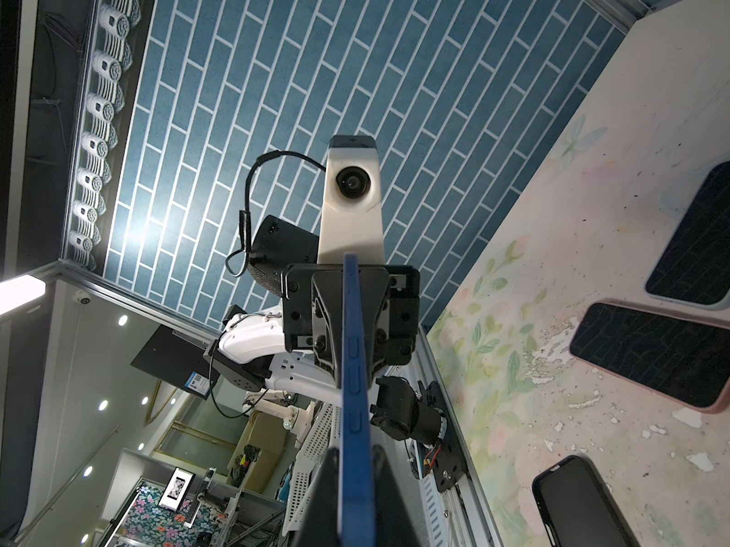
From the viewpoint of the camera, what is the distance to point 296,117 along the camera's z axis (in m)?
0.673

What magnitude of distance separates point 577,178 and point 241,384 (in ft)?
2.162

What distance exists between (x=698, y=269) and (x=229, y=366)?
0.579 meters

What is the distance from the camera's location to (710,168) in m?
0.367

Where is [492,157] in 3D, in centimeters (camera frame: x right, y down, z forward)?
(28.5, -24.2, 72.0)

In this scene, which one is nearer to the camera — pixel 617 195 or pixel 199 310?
pixel 617 195

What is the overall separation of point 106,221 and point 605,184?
1.031 meters

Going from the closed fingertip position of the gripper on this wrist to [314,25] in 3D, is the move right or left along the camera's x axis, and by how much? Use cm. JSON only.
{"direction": "left", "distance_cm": 9.6}

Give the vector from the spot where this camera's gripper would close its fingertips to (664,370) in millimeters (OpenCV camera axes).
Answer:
(294, 34, 216)

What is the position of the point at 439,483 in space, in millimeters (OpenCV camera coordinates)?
(123, 332, 512)

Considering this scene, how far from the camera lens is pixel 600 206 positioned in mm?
483

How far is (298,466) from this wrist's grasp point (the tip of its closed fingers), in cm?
113.6

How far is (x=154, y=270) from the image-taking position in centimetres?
78.2

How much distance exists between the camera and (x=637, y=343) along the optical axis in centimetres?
34.0

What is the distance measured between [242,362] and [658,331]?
0.515 meters

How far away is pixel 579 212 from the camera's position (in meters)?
0.515

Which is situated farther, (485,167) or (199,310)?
(199,310)

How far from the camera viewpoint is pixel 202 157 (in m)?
0.692

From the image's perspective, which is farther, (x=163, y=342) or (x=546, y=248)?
(x=163, y=342)

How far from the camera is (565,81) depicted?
67.6 cm

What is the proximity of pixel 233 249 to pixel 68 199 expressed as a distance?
15.58 inches

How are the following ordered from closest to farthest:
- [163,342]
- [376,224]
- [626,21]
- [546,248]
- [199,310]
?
1. [376,224]
2. [546,248]
3. [626,21]
4. [199,310]
5. [163,342]

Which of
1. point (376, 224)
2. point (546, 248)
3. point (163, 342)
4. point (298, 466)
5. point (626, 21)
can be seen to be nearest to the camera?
point (376, 224)

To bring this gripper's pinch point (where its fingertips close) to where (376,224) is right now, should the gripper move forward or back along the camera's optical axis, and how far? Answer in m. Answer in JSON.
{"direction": "forward", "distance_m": 0.096}

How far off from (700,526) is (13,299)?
3.467ft

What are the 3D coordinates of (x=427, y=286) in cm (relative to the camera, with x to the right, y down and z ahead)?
(16.4, 3.4, 82.3)

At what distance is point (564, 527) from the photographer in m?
0.327
